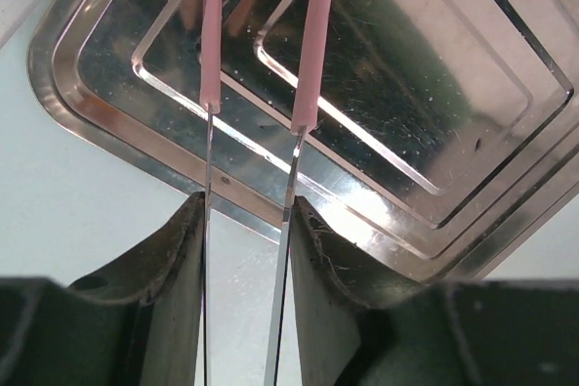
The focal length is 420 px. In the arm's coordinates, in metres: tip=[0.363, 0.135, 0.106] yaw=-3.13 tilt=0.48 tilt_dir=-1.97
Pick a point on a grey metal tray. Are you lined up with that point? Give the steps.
Grey metal tray: at (497, 46)
Going straight down, the gripper lands at: (218, 112)
Error right in the picture ≈ 0.167 m
Error up in the picture ≈ 0.030 m
Picture right, in the arm's axes = (cos(yaw), sin(yaw)) = (cos(-3.13), sin(-3.13)) = (-1.000, -0.012)
Picture up, in the arm's axes = (-sin(yaw), cos(yaw)) = (0.012, -1.000)
Move = error right * picture right + error up * picture up = 0.167 * (-1.000, -0.012) + 0.030 * (0.012, -1.000) = (-0.167, -0.032) m
Goal = tip + move = (0.363, 0.135) + (-0.167, -0.032) = (0.196, 0.103) m
Distance to move = sqrt((-0.167)^2 + (-0.032)^2) = 0.170 m
Lined up (within 0.02 m)? 0.170 >= 0.02, so no
